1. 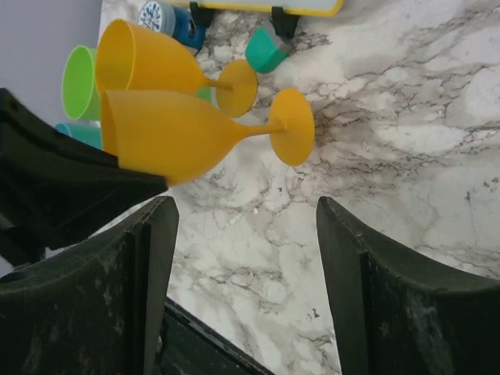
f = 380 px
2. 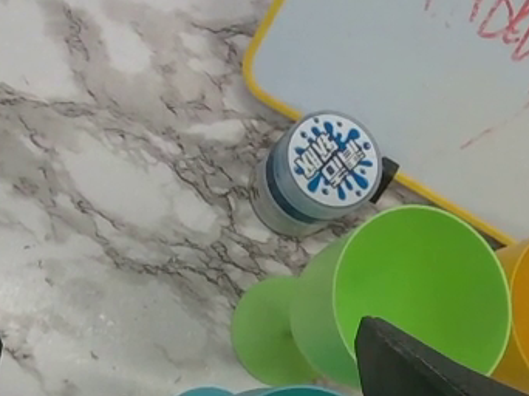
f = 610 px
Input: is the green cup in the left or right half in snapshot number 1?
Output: left
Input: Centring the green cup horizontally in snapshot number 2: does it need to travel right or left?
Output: left
